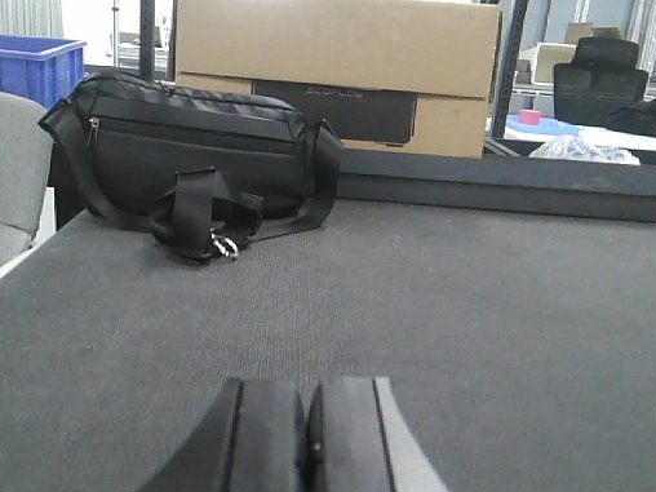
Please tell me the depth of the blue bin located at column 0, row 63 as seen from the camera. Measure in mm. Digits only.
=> 1353
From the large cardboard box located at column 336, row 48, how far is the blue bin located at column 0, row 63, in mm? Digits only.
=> 870
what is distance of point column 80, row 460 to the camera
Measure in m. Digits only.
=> 0.347
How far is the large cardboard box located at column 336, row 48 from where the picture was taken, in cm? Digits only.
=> 88.2
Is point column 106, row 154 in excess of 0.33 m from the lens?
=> Yep.
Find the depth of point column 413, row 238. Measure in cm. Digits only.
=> 78.2
